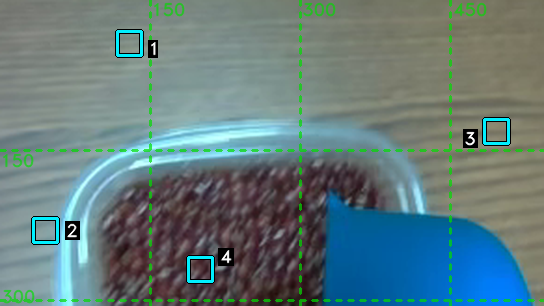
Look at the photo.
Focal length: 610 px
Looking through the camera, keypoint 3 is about 35.7 centimetres away.
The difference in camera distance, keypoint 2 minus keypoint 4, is 4.5 centimetres.
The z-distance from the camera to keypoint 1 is 34.9 centimetres.
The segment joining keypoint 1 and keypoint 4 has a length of 14.0 centimetres.
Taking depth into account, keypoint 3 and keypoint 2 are 26.0 centimetres apart.
